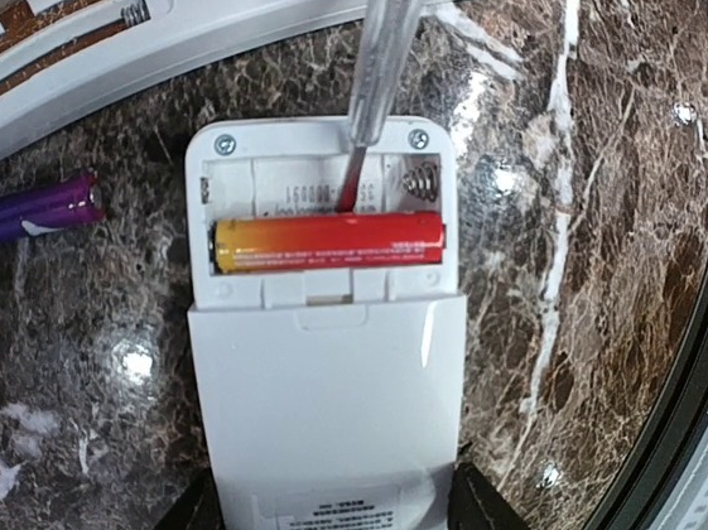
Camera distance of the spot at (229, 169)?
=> 7.6 centimetres
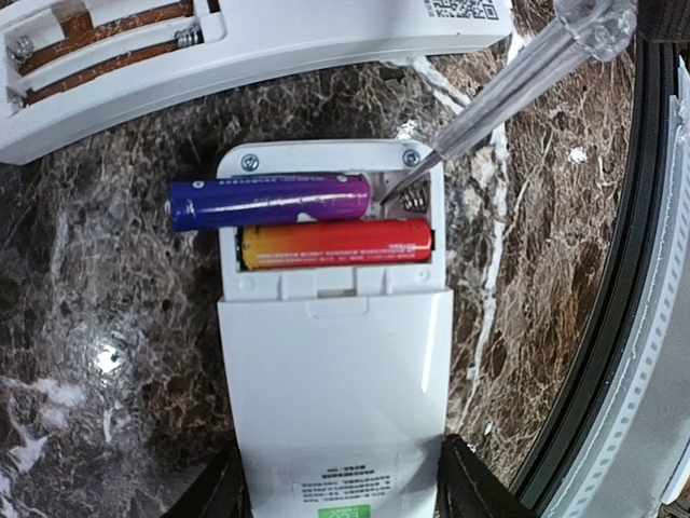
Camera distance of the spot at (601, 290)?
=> 15.2 centimetres
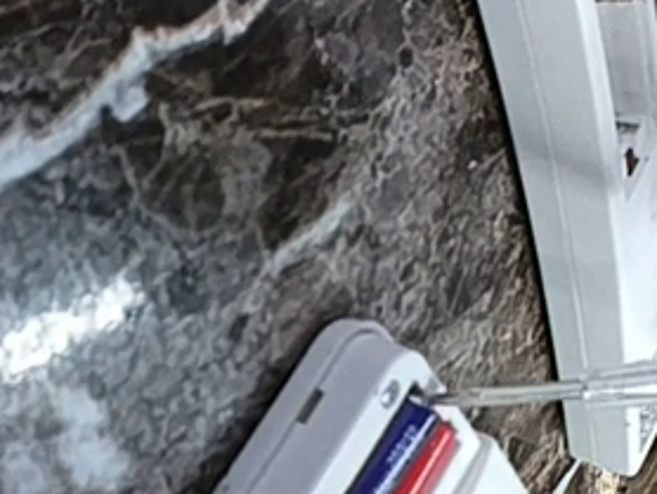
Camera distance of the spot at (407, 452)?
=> 11.3 centimetres
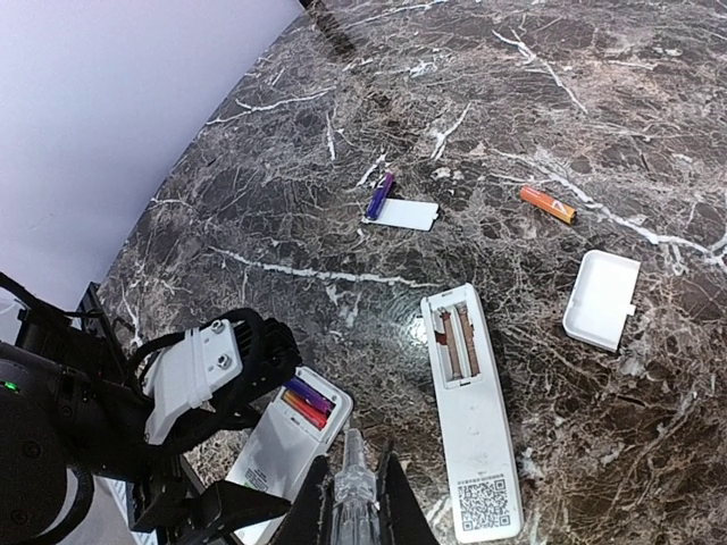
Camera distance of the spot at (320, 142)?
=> 40.4 centimetres
